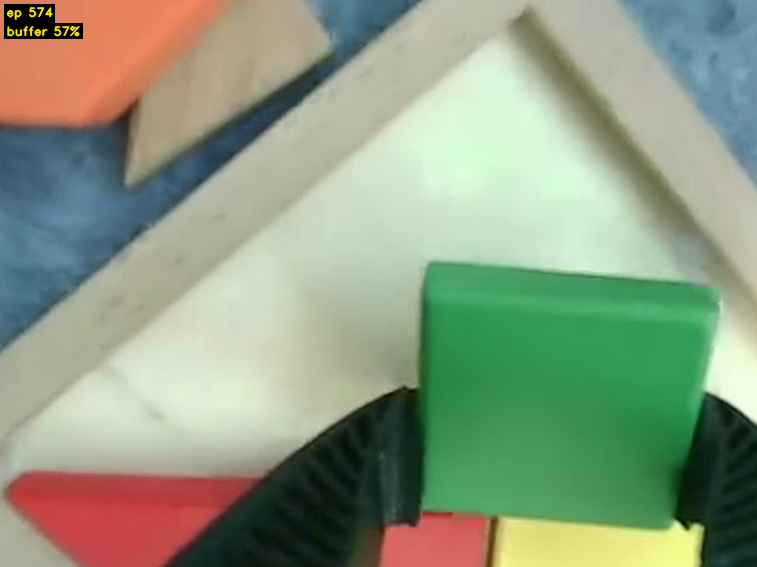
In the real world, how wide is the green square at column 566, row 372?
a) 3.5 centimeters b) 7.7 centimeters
a
